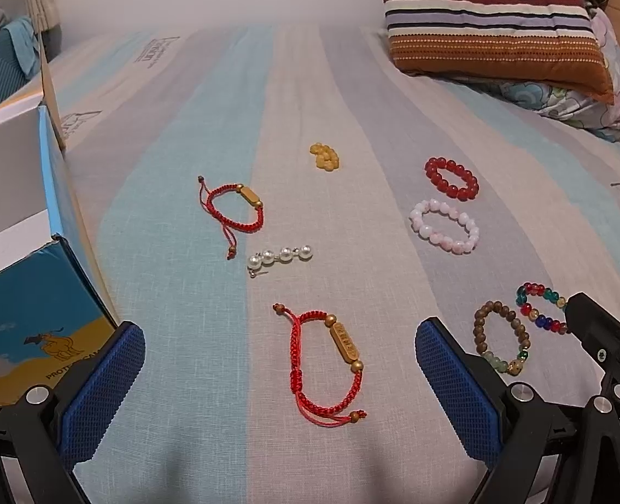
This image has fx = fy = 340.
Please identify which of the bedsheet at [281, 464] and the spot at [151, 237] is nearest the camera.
bedsheet at [281, 464]
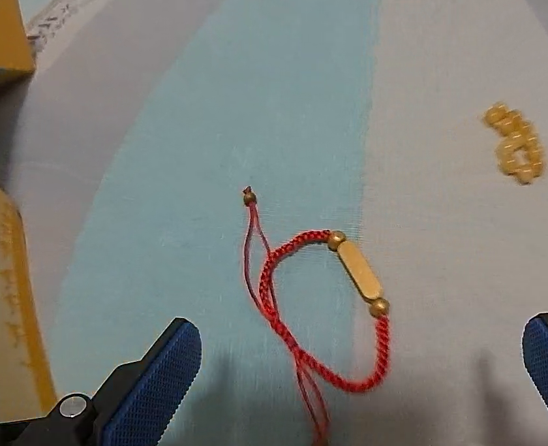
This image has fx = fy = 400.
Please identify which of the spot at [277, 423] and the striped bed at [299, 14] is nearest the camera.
spot at [277, 423]
